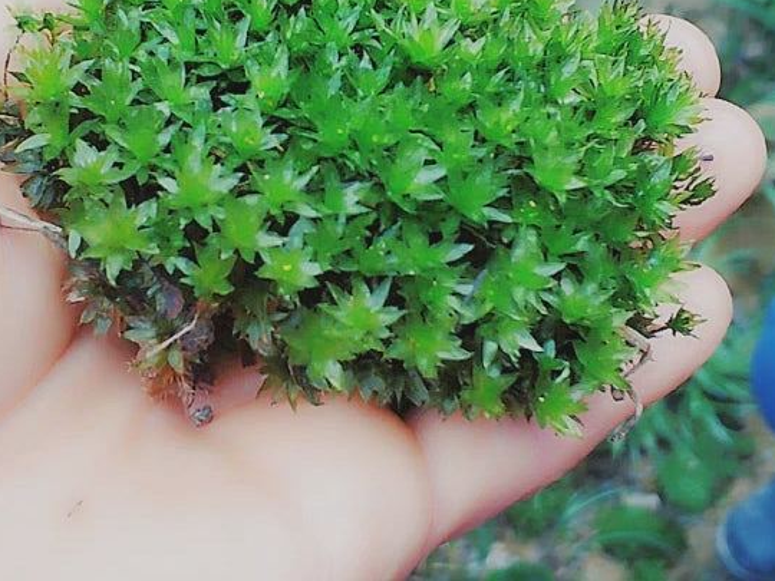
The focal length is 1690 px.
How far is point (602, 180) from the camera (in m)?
0.18
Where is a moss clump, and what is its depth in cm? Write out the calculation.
Location: (343, 139)
Edge pixels: (27, 13), (688, 317)
Size in pixels = √((688 - 27)² + (317 - 13)²) = 728 px
Actual size ≈ 7.8 cm
Distance = focal length × actual size / size in pixels = 1690 × 7.8 / 728 = 18.1 cm
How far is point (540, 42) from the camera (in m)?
0.18
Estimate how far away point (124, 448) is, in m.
0.19
